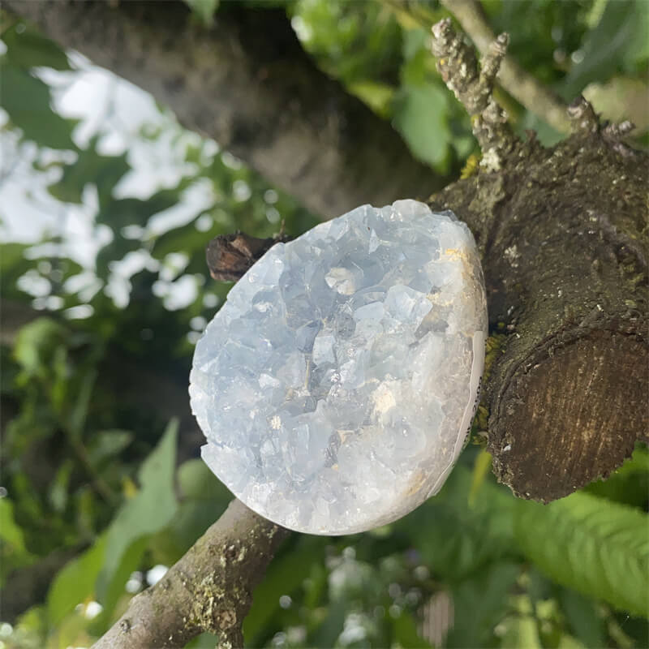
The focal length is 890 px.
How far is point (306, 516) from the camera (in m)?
0.244
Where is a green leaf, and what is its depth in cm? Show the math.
Position in the image: (141, 515)
Edge pixels: (101, 601), (177, 421)
Size in the image = sqrt((177 - 101)**2 + (601 - 421)**2) = 195 px
Real size ~ 8.0 cm
Distance = focal length * real size / size in the image = 890 * 8.0 / 195 = 36.5 cm
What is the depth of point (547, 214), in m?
0.261
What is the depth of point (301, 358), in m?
0.244
